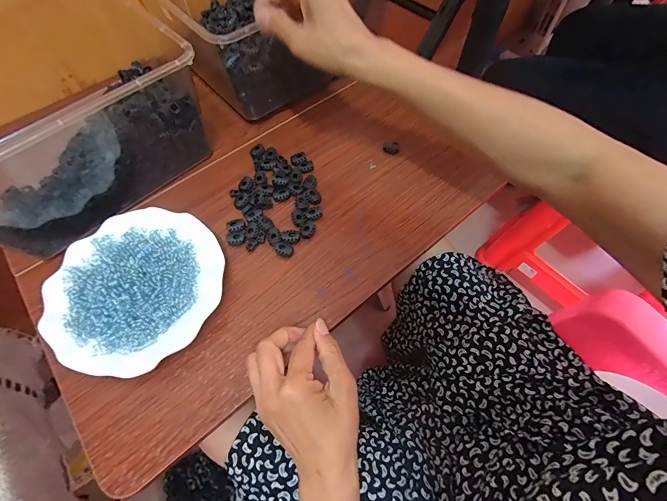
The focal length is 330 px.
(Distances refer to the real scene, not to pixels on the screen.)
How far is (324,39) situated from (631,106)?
0.495 metres

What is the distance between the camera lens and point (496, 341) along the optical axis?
0.458m

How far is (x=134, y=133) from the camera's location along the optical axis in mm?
371

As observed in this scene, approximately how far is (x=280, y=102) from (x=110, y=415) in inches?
17.09

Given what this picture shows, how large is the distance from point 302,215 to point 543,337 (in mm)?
373

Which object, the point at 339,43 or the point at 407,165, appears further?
the point at 407,165

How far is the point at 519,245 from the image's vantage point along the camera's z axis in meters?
0.821

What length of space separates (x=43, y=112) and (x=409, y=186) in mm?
591

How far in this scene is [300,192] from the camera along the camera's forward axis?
16.88 inches

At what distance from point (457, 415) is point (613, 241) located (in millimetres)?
303

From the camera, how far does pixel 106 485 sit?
0.291 metres

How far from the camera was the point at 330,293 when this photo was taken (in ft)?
1.224

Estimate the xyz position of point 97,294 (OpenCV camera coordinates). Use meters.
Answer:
(-0.240, 0.045, 0.337)

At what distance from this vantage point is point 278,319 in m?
0.363

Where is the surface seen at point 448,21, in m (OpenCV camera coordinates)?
(0.183, -0.363, 0.524)

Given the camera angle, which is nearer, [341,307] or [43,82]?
[341,307]

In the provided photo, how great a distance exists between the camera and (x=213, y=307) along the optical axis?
0.359 metres

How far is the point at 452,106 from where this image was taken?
12.19 inches

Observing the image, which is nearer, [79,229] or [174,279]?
[174,279]

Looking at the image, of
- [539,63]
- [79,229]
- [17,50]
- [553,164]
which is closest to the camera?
[553,164]

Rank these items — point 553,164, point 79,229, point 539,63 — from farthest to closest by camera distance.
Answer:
point 539,63, point 79,229, point 553,164

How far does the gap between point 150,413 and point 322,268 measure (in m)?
0.223

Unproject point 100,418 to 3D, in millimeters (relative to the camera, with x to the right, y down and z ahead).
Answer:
(-221, 159, 314)
